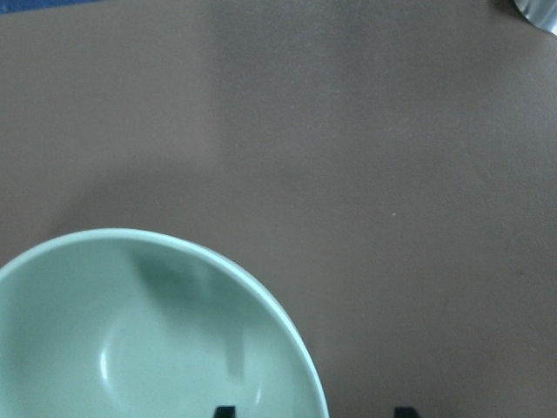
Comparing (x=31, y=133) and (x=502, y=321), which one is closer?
(x=502, y=321)

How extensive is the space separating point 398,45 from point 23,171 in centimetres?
18.2

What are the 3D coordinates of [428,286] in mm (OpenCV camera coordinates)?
(64, 34, 173)

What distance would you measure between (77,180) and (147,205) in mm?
36

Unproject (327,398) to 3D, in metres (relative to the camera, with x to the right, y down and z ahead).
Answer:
(0.021, 0.085, 0.180)

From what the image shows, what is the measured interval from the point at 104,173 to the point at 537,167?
19.0 centimetres

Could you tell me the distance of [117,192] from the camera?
7.40 inches

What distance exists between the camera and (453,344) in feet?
0.57

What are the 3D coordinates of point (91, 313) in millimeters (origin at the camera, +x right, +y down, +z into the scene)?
(-80, 45, 170)

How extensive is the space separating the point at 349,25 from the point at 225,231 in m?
0.10

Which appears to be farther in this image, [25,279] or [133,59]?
[133,59]

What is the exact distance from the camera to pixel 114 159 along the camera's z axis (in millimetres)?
188

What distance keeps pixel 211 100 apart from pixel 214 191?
4.1 centimetres

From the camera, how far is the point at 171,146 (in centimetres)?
18.4

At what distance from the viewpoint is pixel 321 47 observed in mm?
175

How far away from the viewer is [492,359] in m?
0.17

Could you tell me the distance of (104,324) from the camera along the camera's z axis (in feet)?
0.58

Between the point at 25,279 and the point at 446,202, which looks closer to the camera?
the point at 25,279

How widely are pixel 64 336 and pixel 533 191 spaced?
8.02 inches

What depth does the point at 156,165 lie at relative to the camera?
185 millimetres

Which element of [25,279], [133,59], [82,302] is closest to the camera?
[25,279]

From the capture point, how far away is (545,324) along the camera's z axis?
168mm

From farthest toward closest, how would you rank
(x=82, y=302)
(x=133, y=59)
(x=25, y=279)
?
(x=133, y=59)
(x=82, y=302)
(x=25, y=279)
